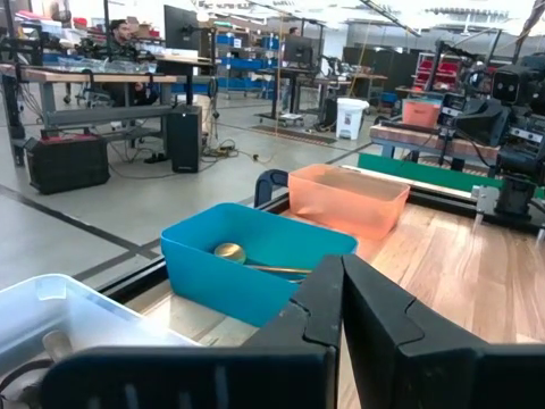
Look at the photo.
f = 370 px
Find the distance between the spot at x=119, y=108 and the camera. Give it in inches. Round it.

137 in

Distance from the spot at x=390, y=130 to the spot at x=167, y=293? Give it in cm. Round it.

153 cm

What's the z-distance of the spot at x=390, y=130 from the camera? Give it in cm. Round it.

170 cm

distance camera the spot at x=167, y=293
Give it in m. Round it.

0.40 m

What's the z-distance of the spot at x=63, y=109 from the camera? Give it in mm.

3435 mm

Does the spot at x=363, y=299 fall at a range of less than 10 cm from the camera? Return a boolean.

true

